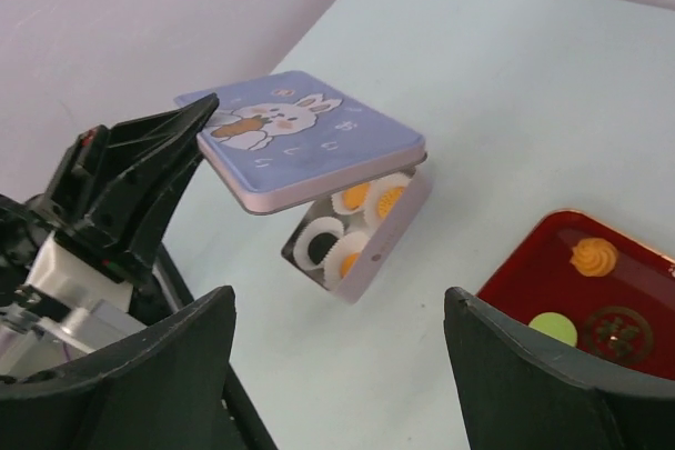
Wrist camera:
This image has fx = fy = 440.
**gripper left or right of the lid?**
right

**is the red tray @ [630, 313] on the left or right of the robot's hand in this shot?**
right

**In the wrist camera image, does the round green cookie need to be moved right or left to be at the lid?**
left

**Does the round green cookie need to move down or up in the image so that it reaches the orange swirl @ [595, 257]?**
up

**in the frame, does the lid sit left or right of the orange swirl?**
left

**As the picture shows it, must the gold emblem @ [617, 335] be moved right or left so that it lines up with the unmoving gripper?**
left

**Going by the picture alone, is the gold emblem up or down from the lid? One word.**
down

